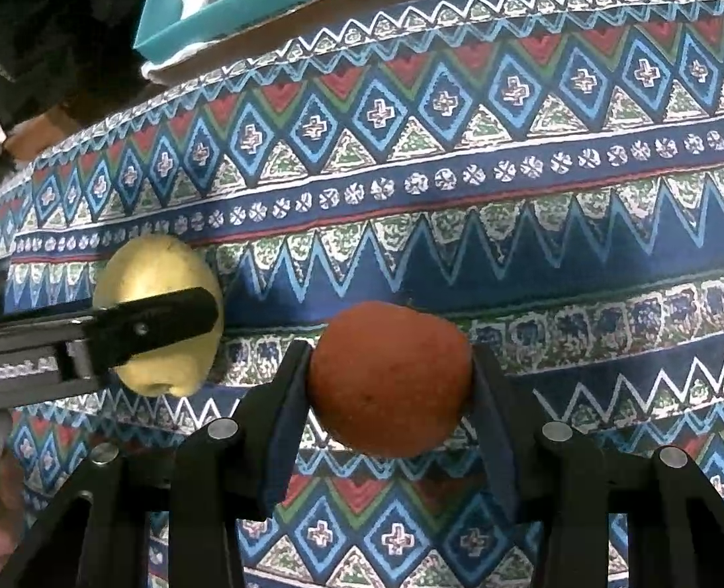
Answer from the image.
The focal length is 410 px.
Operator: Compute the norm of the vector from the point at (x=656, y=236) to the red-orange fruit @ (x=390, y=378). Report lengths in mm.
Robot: 138 mm
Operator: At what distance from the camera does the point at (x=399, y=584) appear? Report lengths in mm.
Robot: 150 mm
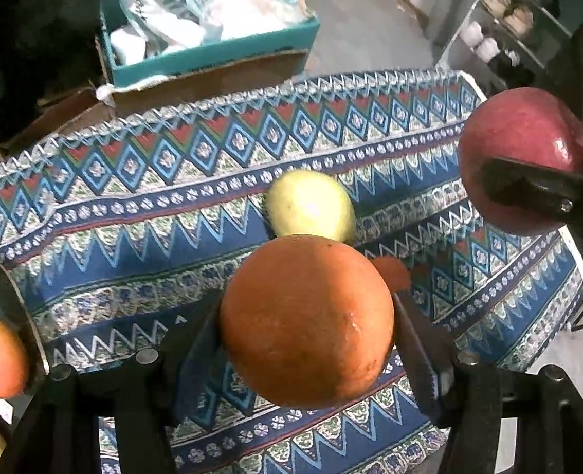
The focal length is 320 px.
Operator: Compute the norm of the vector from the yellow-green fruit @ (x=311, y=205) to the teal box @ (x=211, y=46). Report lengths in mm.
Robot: 312 mm
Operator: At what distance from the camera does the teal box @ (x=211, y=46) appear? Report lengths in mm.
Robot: 377 mm
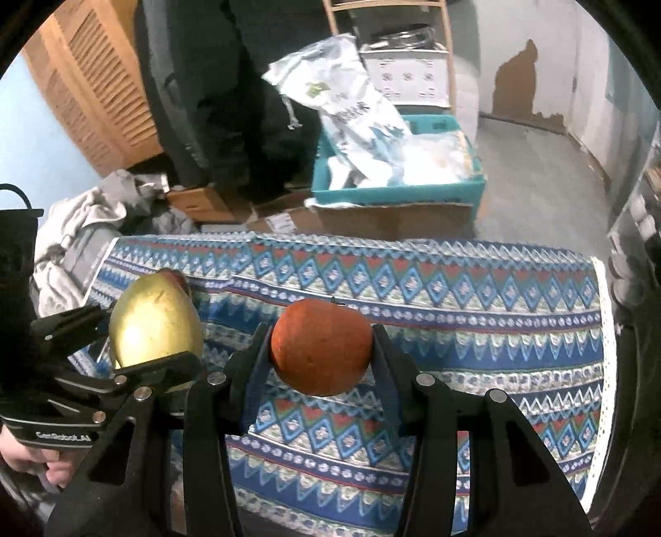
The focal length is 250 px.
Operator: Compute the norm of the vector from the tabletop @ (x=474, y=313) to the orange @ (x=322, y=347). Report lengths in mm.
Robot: 271 mm
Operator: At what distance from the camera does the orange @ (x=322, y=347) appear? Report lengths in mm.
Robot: 94 mm
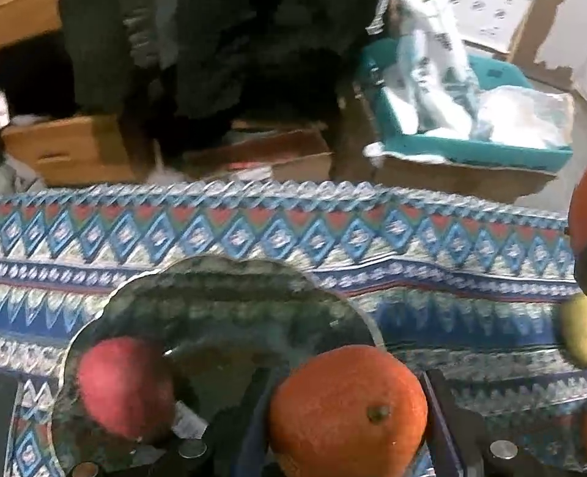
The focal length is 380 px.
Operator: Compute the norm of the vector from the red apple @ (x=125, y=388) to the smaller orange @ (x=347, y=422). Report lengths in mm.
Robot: 177 mm
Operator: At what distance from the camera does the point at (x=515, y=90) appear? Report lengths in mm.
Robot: 493 mm
